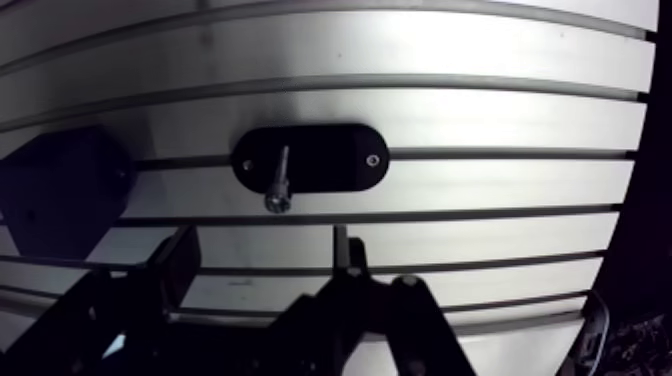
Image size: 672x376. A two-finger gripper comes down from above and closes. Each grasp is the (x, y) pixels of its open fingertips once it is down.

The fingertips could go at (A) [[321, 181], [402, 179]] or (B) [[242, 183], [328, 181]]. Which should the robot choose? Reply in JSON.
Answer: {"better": "B", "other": "finger_hits_object"}

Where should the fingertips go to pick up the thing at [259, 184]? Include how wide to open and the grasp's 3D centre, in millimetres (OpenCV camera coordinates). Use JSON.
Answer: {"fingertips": [[329, 95], [359, 208]], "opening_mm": 83, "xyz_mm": [9, -28, 253]}

